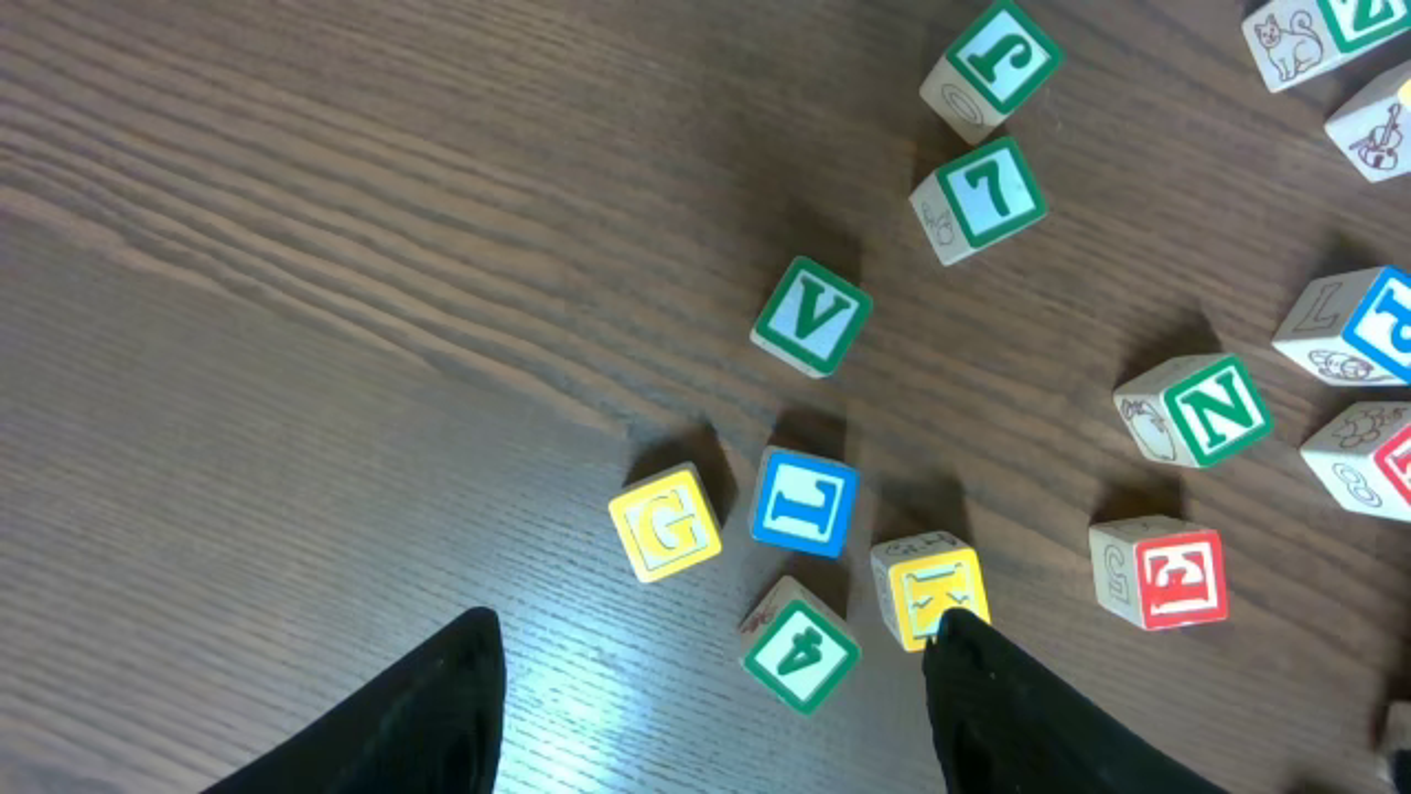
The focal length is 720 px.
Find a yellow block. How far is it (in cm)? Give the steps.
Position in the image: (933, 587)
Endpoints: (881, 602), (981, 575)
Apparent size = sqrt((981 - 881)^2 + (602 - 575)^2) = 104 px
Physical size ≈ 3.4 cm
Depth = focal length * physical size / apparent size = 720 * 3.4 / 104 = 23.5 cm
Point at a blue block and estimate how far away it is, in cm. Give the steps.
Position in the image: (803, 499)
Endpoints: (756, 495), (854, 511)
Apparent size = sqrt((854 - 756)^2 + (511 - 495)^2) = 99 px
Physical size ≈ 3.3 cm
Depth = focal length * physical size / apparent size = 720 * 3.3 / 99 = 24.0 cm
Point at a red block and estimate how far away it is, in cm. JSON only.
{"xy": [1158, 572], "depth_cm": 23.7}
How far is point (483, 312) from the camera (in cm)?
26.7
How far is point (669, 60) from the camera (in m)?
0.27
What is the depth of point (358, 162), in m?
0.27
